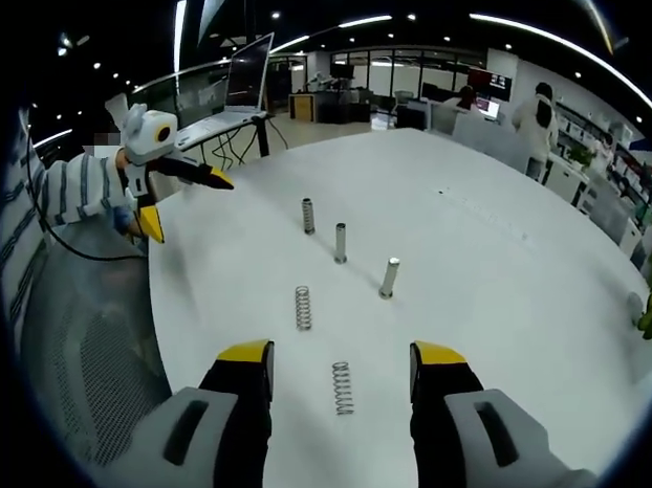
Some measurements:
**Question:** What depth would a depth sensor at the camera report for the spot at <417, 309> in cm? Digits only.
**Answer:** 23.5

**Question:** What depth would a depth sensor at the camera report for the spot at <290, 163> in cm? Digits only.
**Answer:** 58.7

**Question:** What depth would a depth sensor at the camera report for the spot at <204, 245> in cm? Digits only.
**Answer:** 33.6

